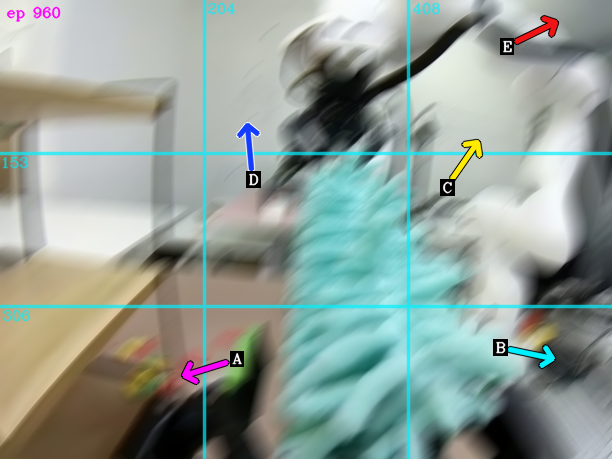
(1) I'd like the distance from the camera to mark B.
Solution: 69 cm.
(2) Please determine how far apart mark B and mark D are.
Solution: 307 cm.
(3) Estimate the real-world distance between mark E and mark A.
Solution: 375 cm.
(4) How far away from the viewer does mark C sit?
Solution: 329 cm.
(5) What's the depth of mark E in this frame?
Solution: 218 cm.
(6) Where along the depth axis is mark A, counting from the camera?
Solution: 42 cm.
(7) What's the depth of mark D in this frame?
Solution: 317 cm.
